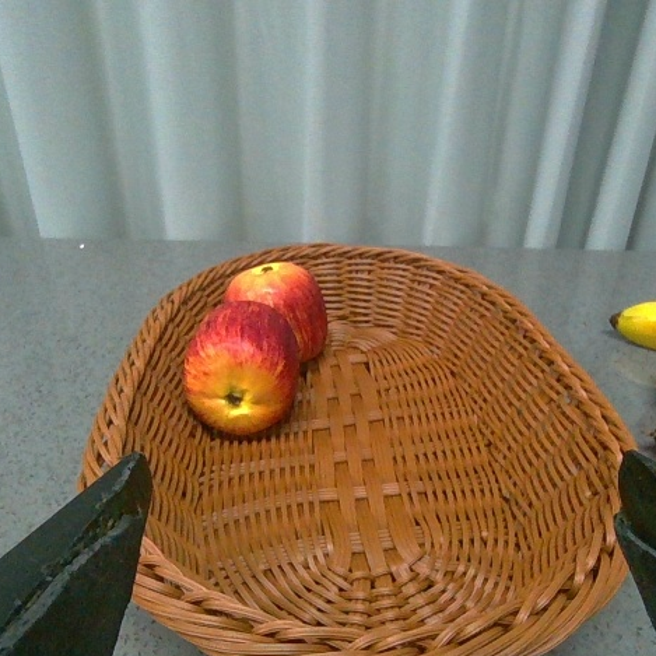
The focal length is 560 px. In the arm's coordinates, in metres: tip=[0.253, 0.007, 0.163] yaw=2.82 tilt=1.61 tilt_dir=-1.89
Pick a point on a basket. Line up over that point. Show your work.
Basket: at (417, 523)
Where the gripper would land: below the image
Gap right in the image ≈ 0.038 m
Gap up in the image ≈ 0.118 m
Image right, in the arm's axes = (cos(yaw), sin(yaw)) = (cos(2.82), sin(2.82)) = (-0.949, 0.316)
Image up, in the arm's axes = (-sin(yaw), cos(yaw)) = (-0.316, -0.949)
Move = gap right × image right + gap up × image up = 0.038 × (-0.949, 0.316) + 0.118 × (-0.316, -0.949) = (-0.073, -0.100) m
New position = tip + move = (0.253, 0.007) + (-0.073, -0.100) = (0.180, -0.093) m
Length of the move = √((-0.073)² + (-0.100)²) = 0.124 m
Already lined up (within 0.02 m)? 0.124 ≥ 0.02, so no
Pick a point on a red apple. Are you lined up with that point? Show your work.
Red apple: at (239, 364)
Where the gripper would land: below the image
Gap right in the image ≈ -0.052 m
Gap up in the image ≈ 0.172 m
Image right, in the arm's axes = (cos(yaw), sin(yaw)) = (cos(2.82), sin(2.82)) = (-0.949, 0.316)
Image up, in the arm's axes = (-sin(yaw), cos(yaw)) = (-0.316, -0.949)
Move = gap right × image right + gap up × image up = -0.052 × (-0.949, 0.316) + 0.172 × (-0.316, -0.949) = (-0.005, -0.180) m
New position = tip + move = (0.253, 0.007) + (-0.005, -0.180) = (0.248, -0.173) m
Length of the move = √((-0.005)² + (-0.180)²) = 0.180 m
Lined up (within 0.02 m)? 0.180 ≥ 0.02, so no
